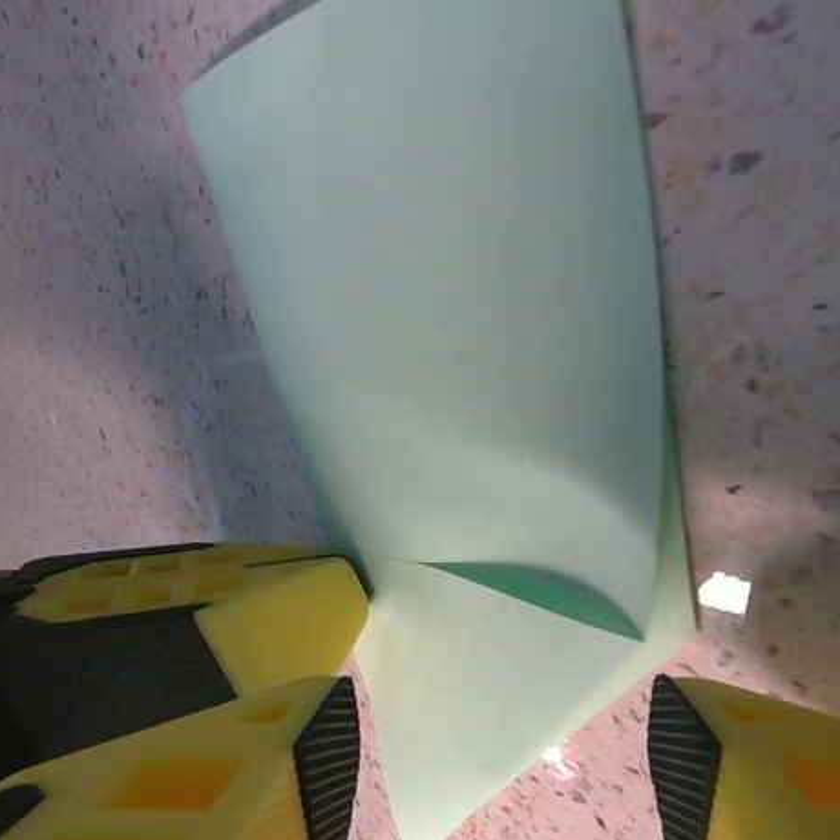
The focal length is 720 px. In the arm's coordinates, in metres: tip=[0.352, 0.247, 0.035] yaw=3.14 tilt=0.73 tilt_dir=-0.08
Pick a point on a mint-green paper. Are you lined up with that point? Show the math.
Mint-green paper: pixel (424, 165)
Where the gripper would land if it went straight down: (619, 614)
Gap right in the picture ≈ -0.038 m
Gap up in the picture ≈ 0.065 m
Picture right, in the arm's axes = (cos(yaw), sin(yaw)) = (cos(3.14), sin(3.14)) = (-1.000, 0.002)
Picture up, in the arm's axes = (-sin(yaw), cos(yaw)) = (-0.002, -1.000)
Move = gap right · picture right + gap up · picture up = -0.038 · (-1.000, 0.002) + 0.065 · (-0.002, -1.000) = (0.038, -0.065) m
Target = tip + move = (0.352, 0.247) + (0.038, -0.065) = (0.390, 0.182) m
Distance to move = √(0.038² + (-0.065)²) = 0.075 m
Lined up (within 0.02 m)? 0.075 ≥ 0.02, so no
